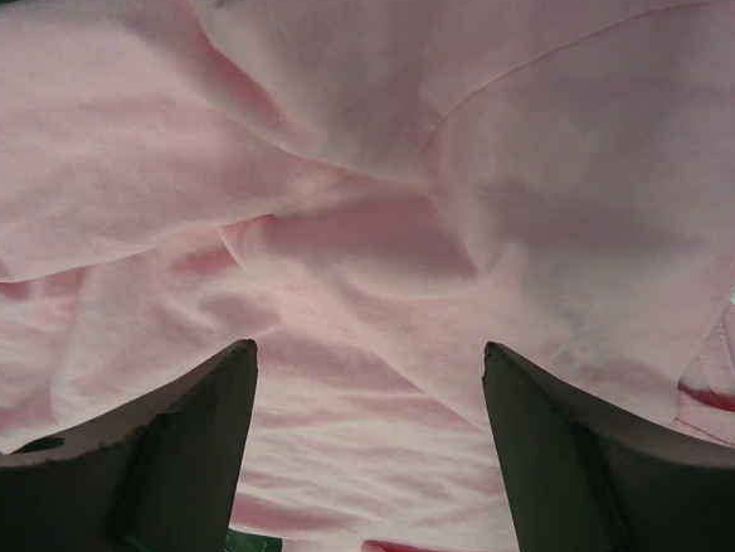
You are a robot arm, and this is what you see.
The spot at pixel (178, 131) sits 18 cm from the camera.
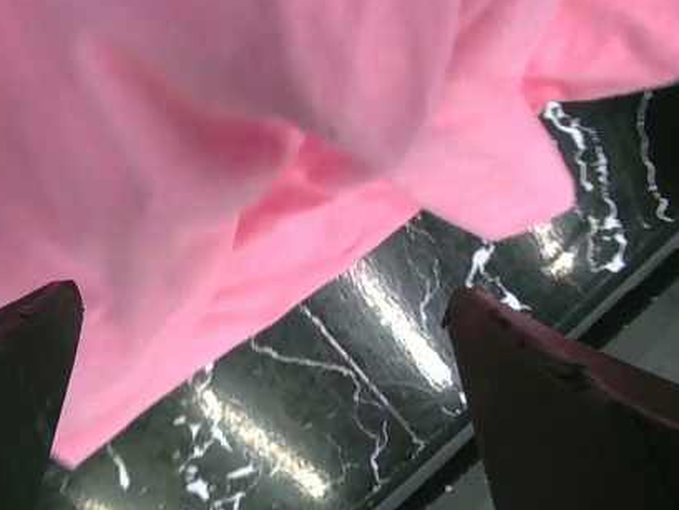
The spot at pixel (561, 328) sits 36 cm from the camera.
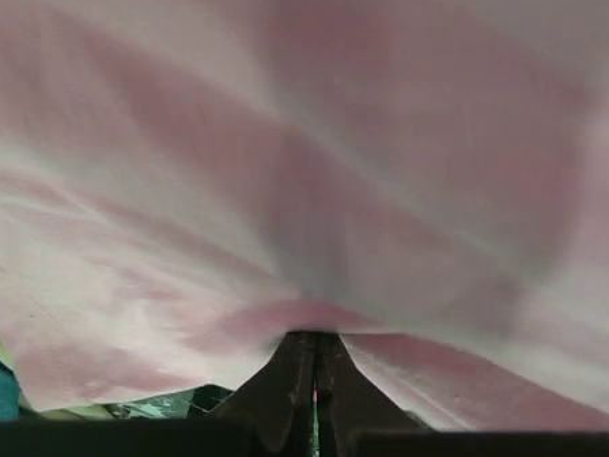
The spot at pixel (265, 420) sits 8 cm from the camera.
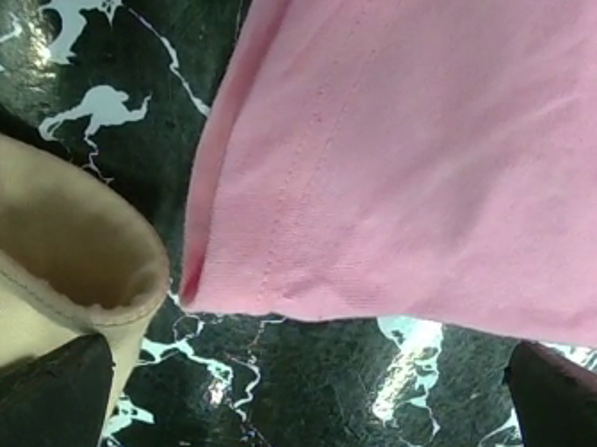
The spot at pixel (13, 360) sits 17 cm from the camera.
